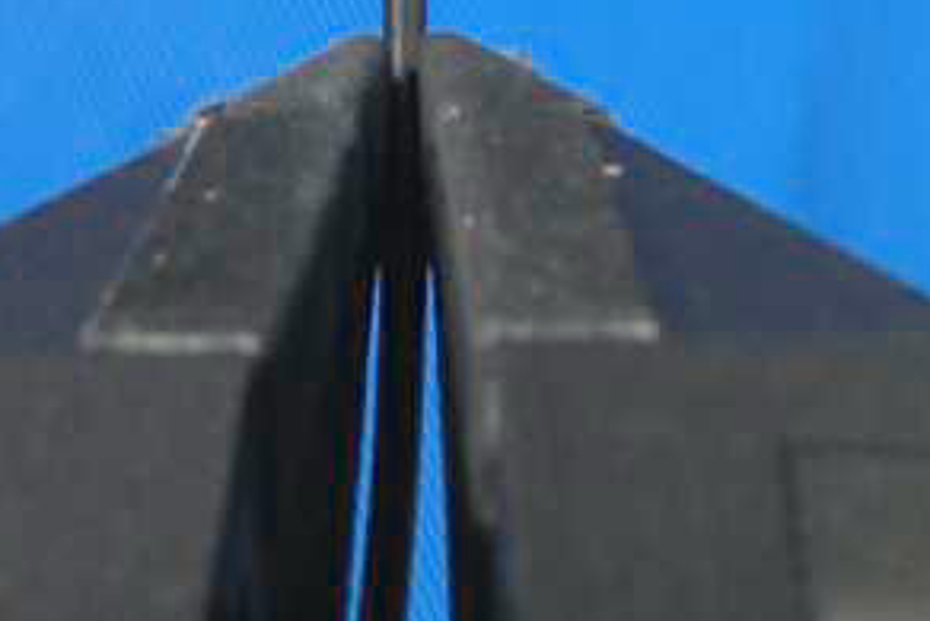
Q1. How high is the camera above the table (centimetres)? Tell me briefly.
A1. The camera is at 22.6 centimeters.

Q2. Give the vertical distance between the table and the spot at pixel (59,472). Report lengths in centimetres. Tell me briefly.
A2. It's 16.3 centimeters up.

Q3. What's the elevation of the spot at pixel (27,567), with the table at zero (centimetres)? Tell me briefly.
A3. It's 16.6 centimeters up.

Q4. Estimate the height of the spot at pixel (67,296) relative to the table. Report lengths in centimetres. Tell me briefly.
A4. Its height is 15.2 centimeters.

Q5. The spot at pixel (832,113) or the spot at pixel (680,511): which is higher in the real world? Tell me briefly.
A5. The spot at pixel (680,511) is higher.

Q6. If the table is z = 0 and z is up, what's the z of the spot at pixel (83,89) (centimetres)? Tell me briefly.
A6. It's 0.0 centimeters up.

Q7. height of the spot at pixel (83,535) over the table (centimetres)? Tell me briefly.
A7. Its height is 16.5 centimeters.

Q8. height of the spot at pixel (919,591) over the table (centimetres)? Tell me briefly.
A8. Its height is 16.5 centimeters.

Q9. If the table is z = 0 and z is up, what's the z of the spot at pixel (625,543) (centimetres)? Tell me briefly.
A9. Its height is 16.4 centimeters.

